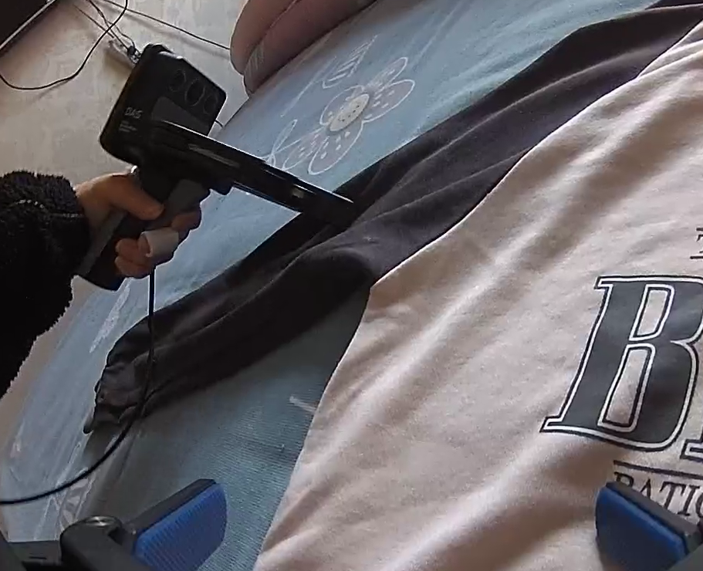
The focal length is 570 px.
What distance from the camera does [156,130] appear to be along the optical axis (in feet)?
1.204

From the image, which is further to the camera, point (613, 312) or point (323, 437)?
point (323, 437)

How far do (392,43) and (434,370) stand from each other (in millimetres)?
524

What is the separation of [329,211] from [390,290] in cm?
12.1

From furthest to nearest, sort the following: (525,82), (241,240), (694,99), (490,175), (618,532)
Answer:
(241,240) > (525,82) > (490,175) > (694,99) > (618,532)

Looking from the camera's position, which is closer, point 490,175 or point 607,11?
point 490,175

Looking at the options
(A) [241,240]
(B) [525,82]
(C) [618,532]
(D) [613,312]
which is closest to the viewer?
(C) [618,532]

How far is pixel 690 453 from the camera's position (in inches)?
4.94

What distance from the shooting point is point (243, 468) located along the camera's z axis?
0.276m

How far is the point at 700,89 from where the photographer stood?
0.207 m

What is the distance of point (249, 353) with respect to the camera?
0.336 m

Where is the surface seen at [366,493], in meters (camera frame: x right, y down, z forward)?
(0.004, 0.074, 0.196)

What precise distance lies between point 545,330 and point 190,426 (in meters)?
0.245

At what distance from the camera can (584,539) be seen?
131 mm

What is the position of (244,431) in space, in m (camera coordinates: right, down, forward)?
(-0.058, 0.077, 0.297)

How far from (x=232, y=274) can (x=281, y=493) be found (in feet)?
0.819

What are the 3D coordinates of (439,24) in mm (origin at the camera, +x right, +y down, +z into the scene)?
(85, -278, 557)

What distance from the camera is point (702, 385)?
136 mm

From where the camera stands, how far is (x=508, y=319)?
0.209 meters

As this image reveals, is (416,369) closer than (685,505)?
No

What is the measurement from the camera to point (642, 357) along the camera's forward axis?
15.4 centimetres

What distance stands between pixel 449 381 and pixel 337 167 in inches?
11.75

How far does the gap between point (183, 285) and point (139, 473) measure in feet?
0.798
